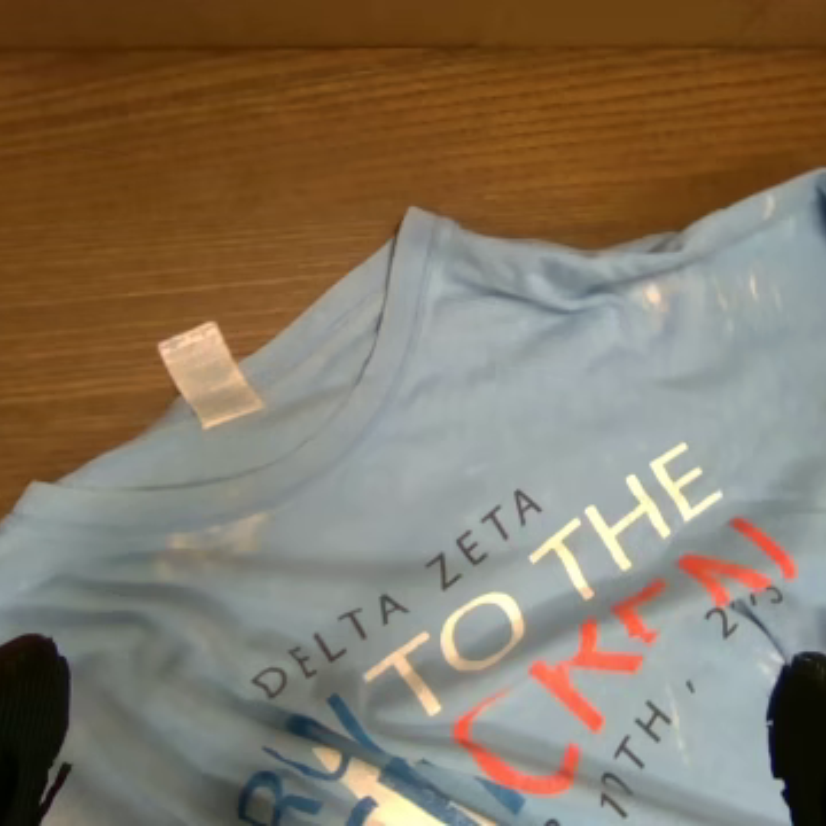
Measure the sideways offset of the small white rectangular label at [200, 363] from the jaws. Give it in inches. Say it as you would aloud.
Left: four inches.
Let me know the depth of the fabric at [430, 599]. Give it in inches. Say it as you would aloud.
Thirteen inches.
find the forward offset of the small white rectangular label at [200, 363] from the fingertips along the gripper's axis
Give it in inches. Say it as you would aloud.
Nine inches.
